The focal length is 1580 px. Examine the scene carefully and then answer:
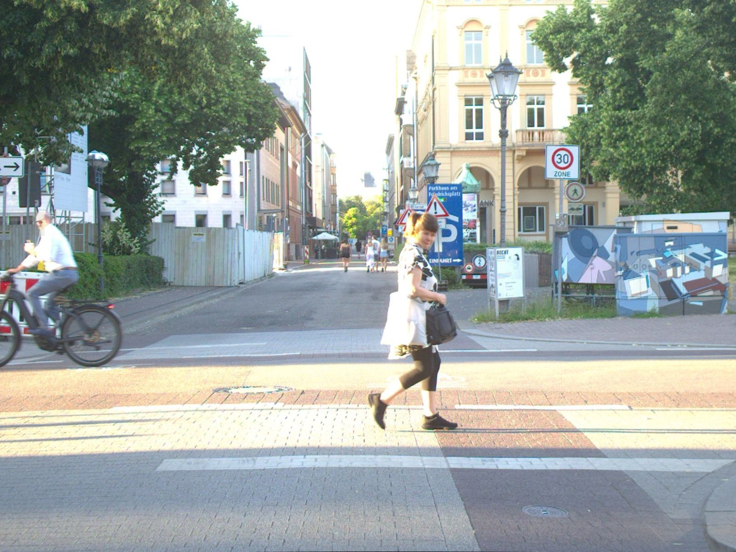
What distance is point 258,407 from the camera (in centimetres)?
1372

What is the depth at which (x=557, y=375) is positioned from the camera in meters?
16.2

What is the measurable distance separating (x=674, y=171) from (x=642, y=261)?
110 ft

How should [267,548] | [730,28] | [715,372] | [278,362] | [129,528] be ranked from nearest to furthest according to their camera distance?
[267,548]
[129,528]
[715,372]
[278,362]
[730,28]

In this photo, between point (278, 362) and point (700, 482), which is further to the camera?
point (278, 362)

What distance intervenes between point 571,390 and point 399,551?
743 centimetres

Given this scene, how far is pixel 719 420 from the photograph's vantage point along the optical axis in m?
13.1

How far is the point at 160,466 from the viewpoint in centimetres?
1061

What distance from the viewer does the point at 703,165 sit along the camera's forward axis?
194 ft

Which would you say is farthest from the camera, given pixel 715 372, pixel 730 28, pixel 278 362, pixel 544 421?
pixel 730 28

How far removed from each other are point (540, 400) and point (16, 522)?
660 centimetres

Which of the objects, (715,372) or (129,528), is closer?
(129,528)

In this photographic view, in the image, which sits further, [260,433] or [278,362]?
[278,362]

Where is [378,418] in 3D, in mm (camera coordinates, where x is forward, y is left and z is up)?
(11996, -83, -1079)

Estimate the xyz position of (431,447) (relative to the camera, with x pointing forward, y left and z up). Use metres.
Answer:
(11.36, -0.46, -1.23)

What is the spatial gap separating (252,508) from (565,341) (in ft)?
45.8

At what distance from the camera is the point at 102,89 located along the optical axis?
32113 millimetres

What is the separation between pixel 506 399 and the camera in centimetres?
1428

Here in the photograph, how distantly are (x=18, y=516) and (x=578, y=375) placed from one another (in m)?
8.34

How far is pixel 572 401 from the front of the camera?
14224 millimetres

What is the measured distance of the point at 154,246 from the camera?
5142 centimetres

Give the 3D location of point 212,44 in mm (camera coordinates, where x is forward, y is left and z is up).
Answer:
(26658, 2626, 3892)

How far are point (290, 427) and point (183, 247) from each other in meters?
41.9
